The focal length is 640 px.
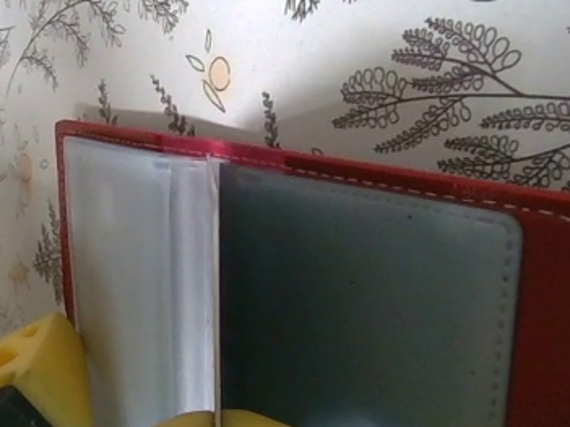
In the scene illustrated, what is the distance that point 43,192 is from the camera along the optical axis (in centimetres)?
21.8

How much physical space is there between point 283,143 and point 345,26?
25 mm

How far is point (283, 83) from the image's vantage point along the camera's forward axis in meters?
0.12

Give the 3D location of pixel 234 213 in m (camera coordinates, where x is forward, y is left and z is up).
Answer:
(0.126, 0.010, 0.000)

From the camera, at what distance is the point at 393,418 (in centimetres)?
10.2

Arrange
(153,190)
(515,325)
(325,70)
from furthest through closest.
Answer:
(153,190)
(325,70)
(515,325)

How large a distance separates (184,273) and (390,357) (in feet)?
0.17

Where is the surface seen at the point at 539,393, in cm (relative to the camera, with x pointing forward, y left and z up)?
(8.5, -3.2, -2.3)

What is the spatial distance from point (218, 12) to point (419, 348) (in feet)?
0.27

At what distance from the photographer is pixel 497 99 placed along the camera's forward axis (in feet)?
0.30

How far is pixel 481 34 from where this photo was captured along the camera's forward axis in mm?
92

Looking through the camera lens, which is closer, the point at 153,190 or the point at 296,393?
the point at 296,393

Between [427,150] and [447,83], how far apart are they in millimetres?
10

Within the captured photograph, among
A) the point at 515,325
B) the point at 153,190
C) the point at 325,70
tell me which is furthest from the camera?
the point at 153,190

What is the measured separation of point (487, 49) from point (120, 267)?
10.0 cm

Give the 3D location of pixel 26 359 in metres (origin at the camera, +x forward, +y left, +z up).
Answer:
(0.149, 0.063, -0.036)

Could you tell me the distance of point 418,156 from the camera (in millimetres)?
101

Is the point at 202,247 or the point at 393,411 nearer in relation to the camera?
the point at 393,411

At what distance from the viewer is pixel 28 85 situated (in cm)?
21.9

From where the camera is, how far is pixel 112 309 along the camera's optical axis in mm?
160

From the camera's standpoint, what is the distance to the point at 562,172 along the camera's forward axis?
8.6 centimetres

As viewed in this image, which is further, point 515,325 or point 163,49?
point 163,49
